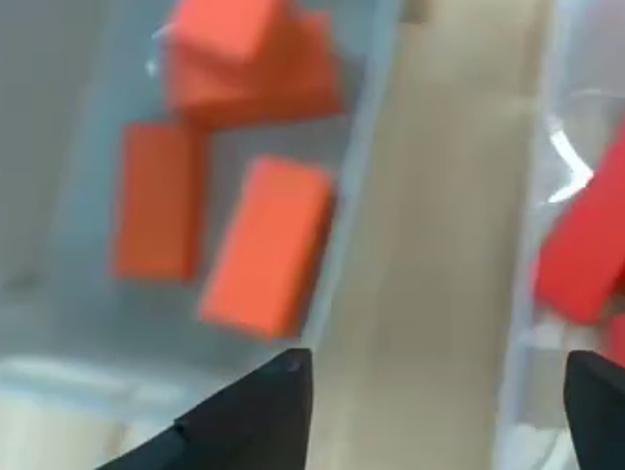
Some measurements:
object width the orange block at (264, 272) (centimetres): 3.3
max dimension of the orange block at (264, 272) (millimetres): 62
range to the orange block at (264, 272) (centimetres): 21.4
